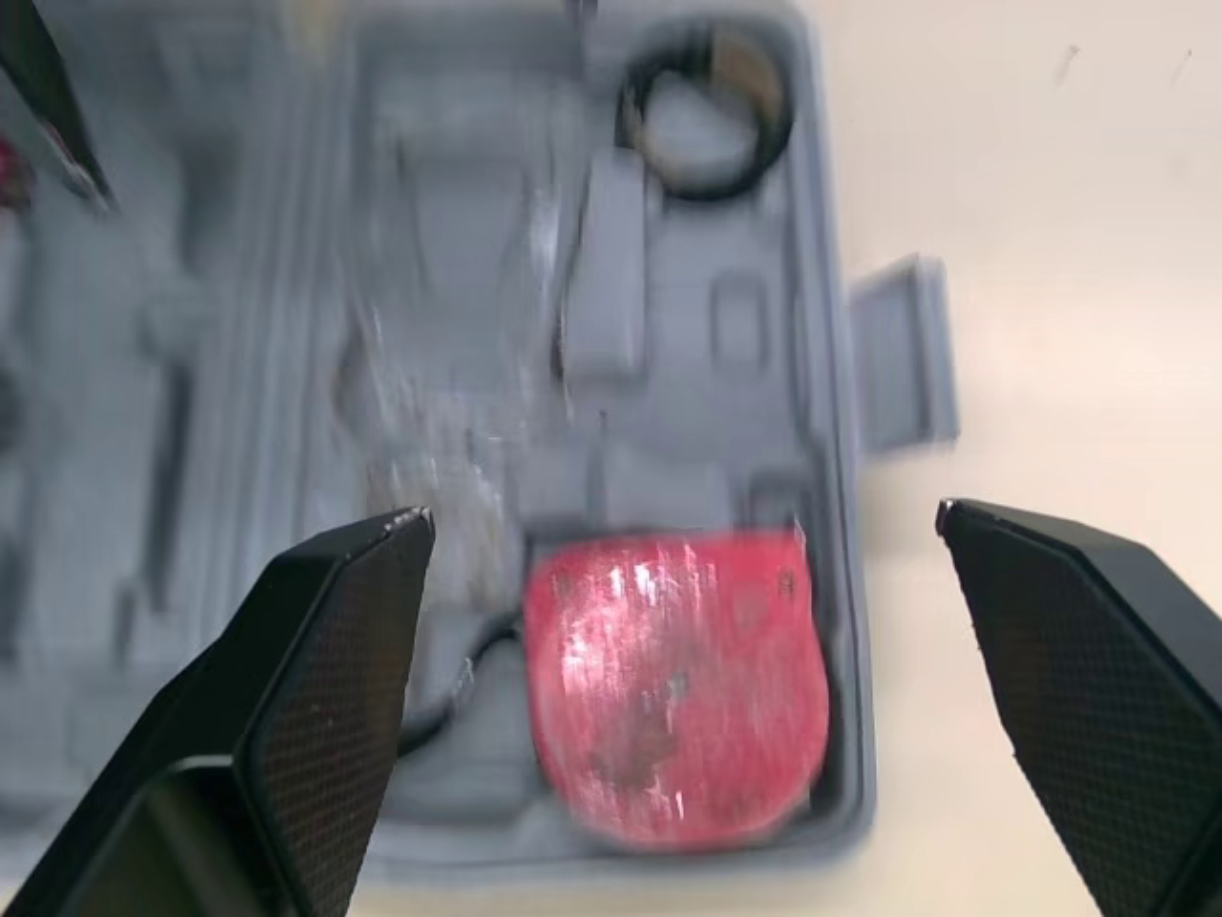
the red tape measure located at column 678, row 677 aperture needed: 6 centimeters
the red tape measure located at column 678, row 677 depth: 15 centimeters
